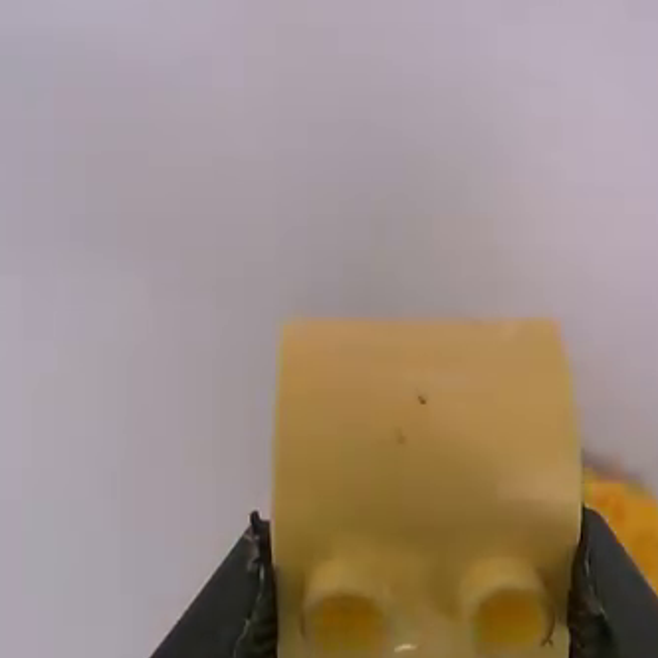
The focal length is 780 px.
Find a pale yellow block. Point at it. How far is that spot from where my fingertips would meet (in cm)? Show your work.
Where the fingertips would meet: at (391, 565), depth ≈ 9.5 cm
Pale yellow block: at (431, 450), depth ≈ 8.1 cm
Forward = object depth - fingertip depth = 8.1 - 9.5 = -1.4 cm
Right of the fingertips ≈ 0.4 cm
Down from the fingertips ≈ -1.7 cm
Straight-line distance = √(forward² + right² + down²) = √((-1.4)² + 0.4² + (-1.7)²) = 2.2 cm
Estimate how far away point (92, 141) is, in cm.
18.7
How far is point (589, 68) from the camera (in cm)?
17.5
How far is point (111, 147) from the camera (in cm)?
18.7
